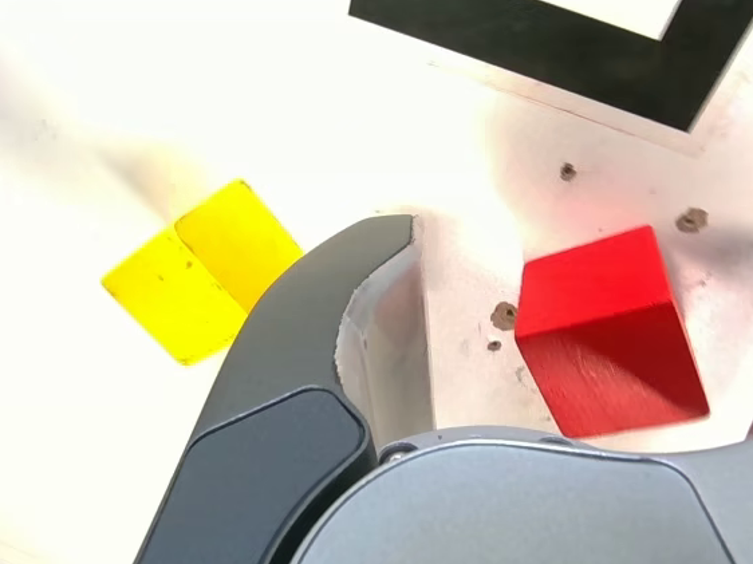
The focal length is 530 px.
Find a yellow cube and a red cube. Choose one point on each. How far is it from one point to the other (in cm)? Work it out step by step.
Yellow cube: at (205, 269), depth: about 15.0 cm
Red cube: at (610, 334), depth: about 12.8 cm
Difference across the image: about 11.0 cm
Depth difference = 15.0 - 12.8 = 2.2 cm
Straight-line distance = sqrt(difference across the image^2 + depth difference^2) = sqrt(11.0^2 + 2.2^2) = 11.2 cm
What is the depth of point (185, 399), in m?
0.250
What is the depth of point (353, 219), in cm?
17.7
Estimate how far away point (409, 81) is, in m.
0.149
